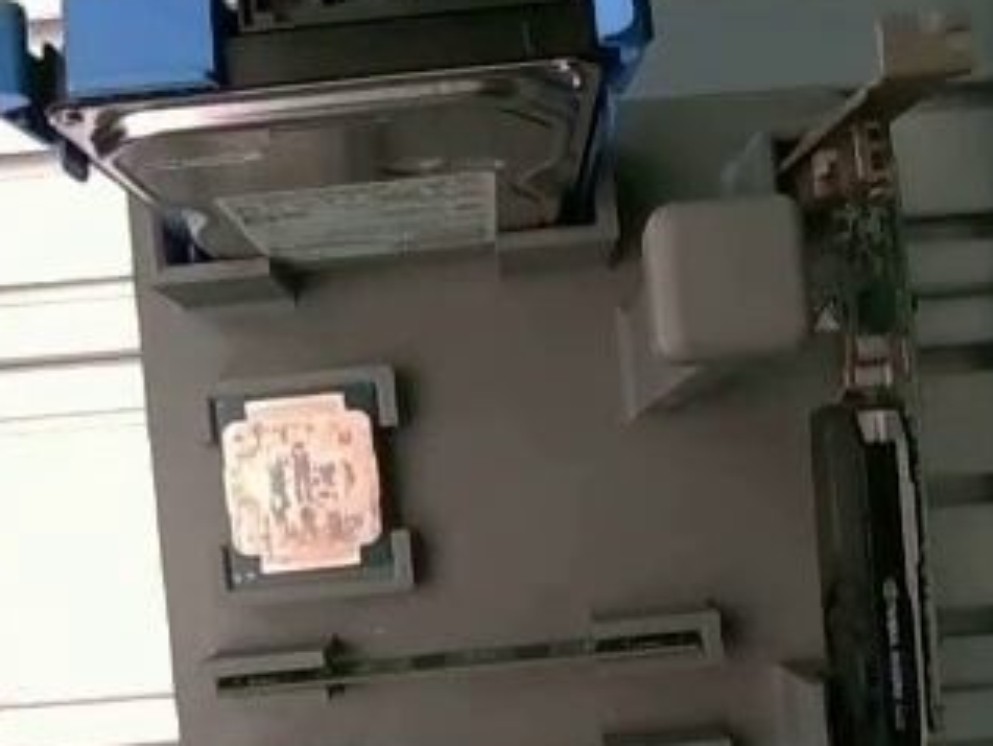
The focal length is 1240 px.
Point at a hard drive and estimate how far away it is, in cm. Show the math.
Pixel: (302, 123)
Edge pixels: (30, 134), (617, 91)
Size in the image = sqrt((617 - 30)^2 + (134 - 91)^2) = 589 px
Actual size: about 11.0 cm
Depth = focal length * actual size / size in the image = 1240 * 11.0 / 589 = 23.2 cm
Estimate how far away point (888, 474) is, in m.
0.290
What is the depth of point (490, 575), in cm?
36.3
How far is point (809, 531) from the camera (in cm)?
35.9
